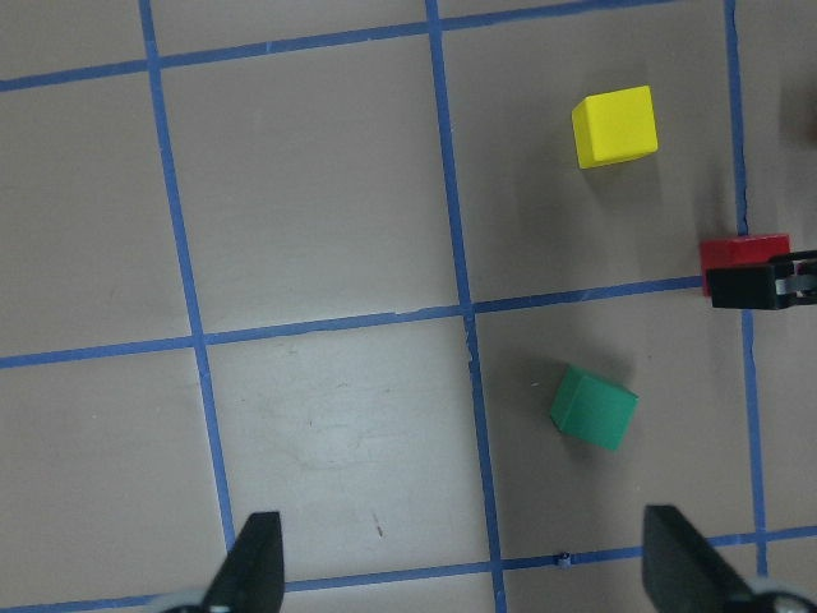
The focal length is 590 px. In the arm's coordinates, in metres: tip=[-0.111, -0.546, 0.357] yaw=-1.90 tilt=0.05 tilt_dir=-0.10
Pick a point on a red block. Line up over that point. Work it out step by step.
Red block: pixel (742, 249)
Going straight down, the gripper lands at: (434, 348)
Error right in the image: about 0.240 m
Error up in the image: about 0.080 m
Image right, in the arm's axes = (cos(yaw), sin(yaw)) = (cos(-1.90), sin(-1.90)) = (-0.323, -0.946)
Image up, in the arm's axes = (-sin(yaw), cos(yaw)) = (0.946, -0.323)
Move = error right * image right + error up * image up = 0.240 * (-0.323, -0.946) + 0.080 * (0.946, -0.323) = (-0.002, -0.253) m
Target = tip + move = (-0.111, -0.546) + (-0.002, -0.253) = (-0.113, -0.799) m
Length of the move = sqrt((-0.002)^2 + (-0.253)^2) = 0.253 m
Lined up before the move (within 0.02 m)? 0.253 >= 0.02, so no
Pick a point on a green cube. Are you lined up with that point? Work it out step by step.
Green cube: pixel (591, 409)
Going straight down, the gripper lands at: (434, 348)
Error right in the image: about 0.124 m
Error up in the image: about -0.044 m
Image right, in the arm's axes = (cos(yaw), sin(yaw)) = (cos(-1.90), sin(-1.90)) = (-0.323, -0.946)
Image up, in the arm's axes = (-sin(yaw), cos(yaw)) = (0.946, -0.323)
Move = error right * image right + error up * image up = 0.124 * (-0.323, -0.946) + (-0.044) * (0.946, -0.323) = (-0.082, -0.103) m
Target = tip + move = (-0.111, -0.546) + (-0.082, -0.103) = (-0.193, -0.649) m
Length of the move = sqrt((-0.082)^2 + (-0.103)^2) = 0.132 m
Lined up (within 0.02 m)? 0.132 >= 0.02, so no
